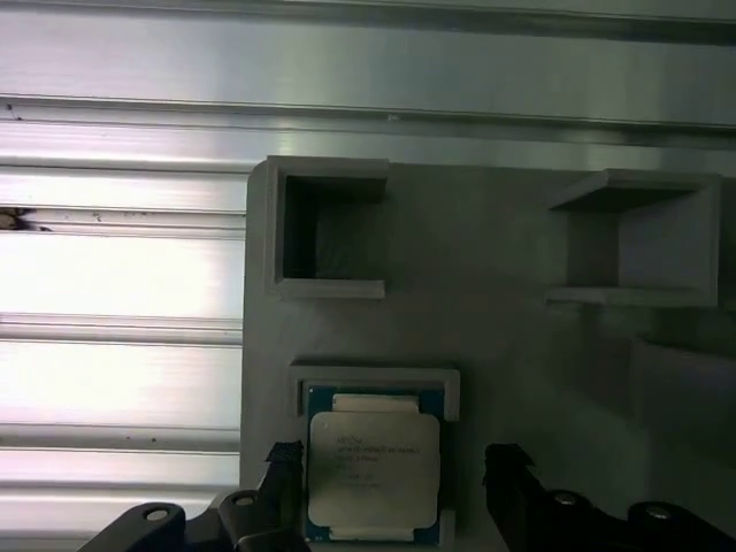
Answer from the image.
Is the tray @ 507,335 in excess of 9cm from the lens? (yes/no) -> Yes
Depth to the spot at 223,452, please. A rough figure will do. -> Roughly 17cm.
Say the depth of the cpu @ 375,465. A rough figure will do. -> Close to 15cm.
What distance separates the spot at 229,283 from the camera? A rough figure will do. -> I'd say 17cm.
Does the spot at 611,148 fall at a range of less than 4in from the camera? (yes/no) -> No
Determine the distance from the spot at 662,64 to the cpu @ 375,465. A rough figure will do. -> Best guess: 18cm.
